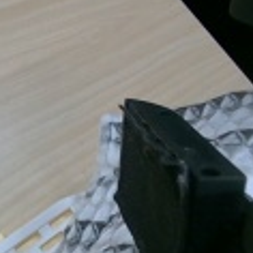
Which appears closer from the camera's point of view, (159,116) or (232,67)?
(159,116)

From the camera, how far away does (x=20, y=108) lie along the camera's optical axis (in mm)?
364

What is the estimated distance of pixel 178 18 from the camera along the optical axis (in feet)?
1.719

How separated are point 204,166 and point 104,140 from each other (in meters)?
0.161

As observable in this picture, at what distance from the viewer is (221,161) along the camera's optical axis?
81mm

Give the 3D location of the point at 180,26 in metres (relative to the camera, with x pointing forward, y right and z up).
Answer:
(0.519, 0.055, 0.106)

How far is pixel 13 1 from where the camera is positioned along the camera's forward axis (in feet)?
1.346

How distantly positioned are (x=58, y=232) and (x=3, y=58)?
5.91 inches

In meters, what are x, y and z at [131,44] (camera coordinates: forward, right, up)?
(0.467, 0.004, 0.081)

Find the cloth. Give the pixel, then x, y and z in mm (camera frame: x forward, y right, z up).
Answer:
(236, 127), at (195, 40, 0)

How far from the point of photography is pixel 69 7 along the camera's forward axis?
444 millimetres

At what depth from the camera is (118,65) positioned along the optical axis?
44.5cm

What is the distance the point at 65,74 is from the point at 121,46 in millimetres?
78

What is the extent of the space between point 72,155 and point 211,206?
30.2cm

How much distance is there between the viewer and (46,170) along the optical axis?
0.353 metres

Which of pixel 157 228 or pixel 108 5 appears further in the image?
pixel 108 5

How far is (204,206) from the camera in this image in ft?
0.248

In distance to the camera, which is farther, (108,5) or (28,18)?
(108,5)
